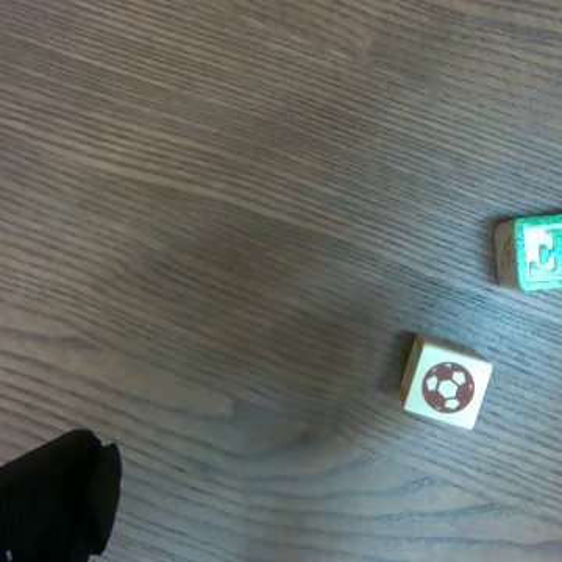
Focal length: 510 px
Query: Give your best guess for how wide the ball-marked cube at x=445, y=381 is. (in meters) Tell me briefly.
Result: That'd be about 0.033 metres.
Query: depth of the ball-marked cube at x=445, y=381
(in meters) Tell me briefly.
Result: Its depth is about 0.210 metres.
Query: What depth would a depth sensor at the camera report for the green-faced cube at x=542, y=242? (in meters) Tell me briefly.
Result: About 0.208 metres from the camera.
